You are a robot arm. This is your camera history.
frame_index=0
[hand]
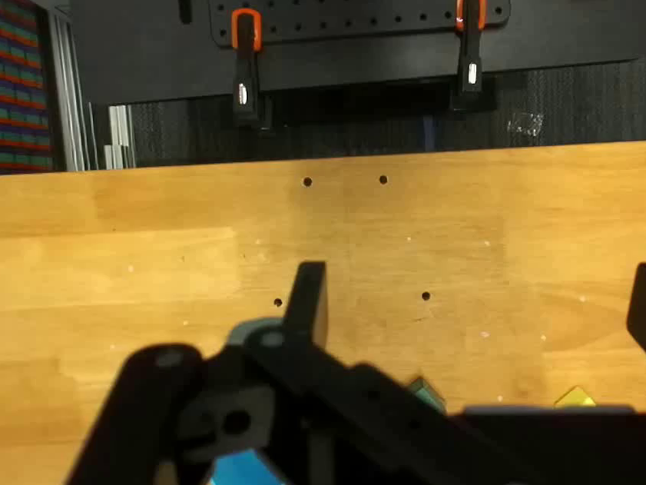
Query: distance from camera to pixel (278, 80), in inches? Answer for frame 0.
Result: 28.0in
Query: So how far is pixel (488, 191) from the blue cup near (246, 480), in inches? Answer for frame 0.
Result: 15.3in
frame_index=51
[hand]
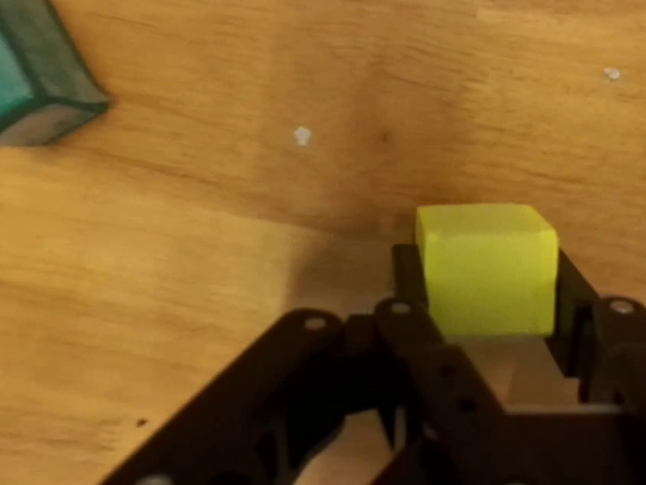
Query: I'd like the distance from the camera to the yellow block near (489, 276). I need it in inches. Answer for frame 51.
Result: 5.6in
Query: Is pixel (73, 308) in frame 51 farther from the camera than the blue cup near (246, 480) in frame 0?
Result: No
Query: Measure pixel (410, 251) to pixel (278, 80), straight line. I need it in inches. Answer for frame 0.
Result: 11.2in
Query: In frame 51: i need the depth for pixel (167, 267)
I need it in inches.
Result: 7.7in
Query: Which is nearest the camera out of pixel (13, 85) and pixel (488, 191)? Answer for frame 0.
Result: Pixel (488, 191)
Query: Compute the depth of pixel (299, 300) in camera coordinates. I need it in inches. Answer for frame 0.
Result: 5.2in
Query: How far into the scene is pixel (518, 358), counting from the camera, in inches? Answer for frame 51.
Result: 7.2in
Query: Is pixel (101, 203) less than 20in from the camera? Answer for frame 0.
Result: No
